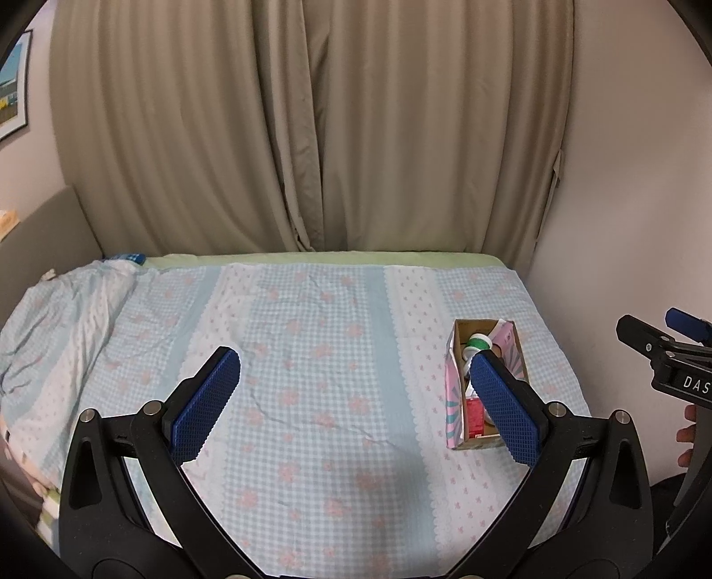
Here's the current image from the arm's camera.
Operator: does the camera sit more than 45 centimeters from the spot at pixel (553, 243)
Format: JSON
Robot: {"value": true}
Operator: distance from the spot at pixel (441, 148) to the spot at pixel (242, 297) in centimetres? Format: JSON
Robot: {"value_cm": 83.1}
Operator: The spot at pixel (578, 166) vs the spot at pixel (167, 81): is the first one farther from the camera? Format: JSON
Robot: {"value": true}
